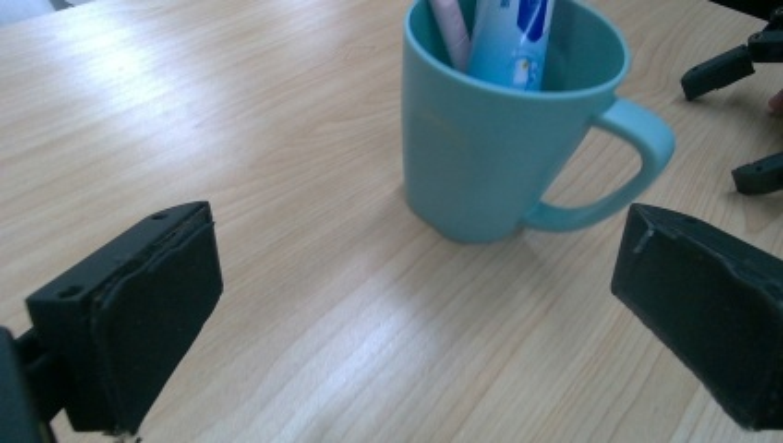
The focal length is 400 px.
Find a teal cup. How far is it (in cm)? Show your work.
Pixel: (493, 135)
Endpoints: (403, 121), (663, 121)
Size in the image = 663 − 403 = 260 px
Actual size ≈ 9.9 cm
Distance from the camera = focal length × actual size / size in the image = 400 × 9.9 / 260 = 15.2 cm
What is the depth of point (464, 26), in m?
0.182
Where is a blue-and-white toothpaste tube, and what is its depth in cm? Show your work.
Pixel: (512, 23)
Endpoints: (474, 35), (545, 46)
Size in the image = √((545 − 474)² + (46 − 35)²) = 72 px
Actual size ≈ 2.8 cm
Distance from the camera = focal length × actual size / size in the image = 400 × 2.8 / 72 = 15.6 cm
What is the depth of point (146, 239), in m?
0.072
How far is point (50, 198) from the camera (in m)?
0.221
